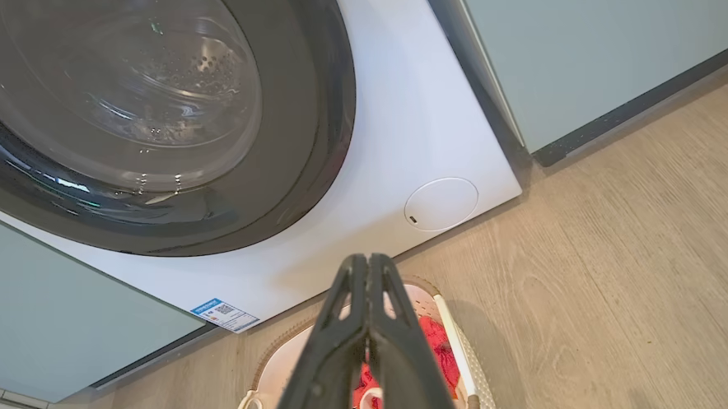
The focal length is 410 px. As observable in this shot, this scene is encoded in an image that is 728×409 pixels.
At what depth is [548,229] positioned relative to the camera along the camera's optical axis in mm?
593

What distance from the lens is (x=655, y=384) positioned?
0.421m

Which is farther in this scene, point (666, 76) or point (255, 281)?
point (255, 281)

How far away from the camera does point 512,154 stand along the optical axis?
0.629 metres

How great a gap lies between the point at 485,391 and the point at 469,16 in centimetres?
40.5

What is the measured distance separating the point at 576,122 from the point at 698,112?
0.623 feet

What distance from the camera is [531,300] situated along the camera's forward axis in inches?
21.58

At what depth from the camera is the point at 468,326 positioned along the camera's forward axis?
0.577 m

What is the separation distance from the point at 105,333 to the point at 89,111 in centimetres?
49.8

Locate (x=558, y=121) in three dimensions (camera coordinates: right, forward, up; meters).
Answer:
(0.264, 0.548, 0.113)

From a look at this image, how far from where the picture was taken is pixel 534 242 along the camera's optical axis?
0.596 metres

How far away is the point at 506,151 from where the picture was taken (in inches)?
23.99

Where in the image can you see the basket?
(485, 407)

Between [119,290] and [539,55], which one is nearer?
[539,55]

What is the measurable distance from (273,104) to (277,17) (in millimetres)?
93

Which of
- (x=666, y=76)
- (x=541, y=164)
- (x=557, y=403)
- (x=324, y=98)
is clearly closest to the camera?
(x=324, y=98)

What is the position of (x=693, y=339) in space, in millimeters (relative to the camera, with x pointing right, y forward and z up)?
(350, 424, -144)

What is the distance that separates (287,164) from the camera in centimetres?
47.8
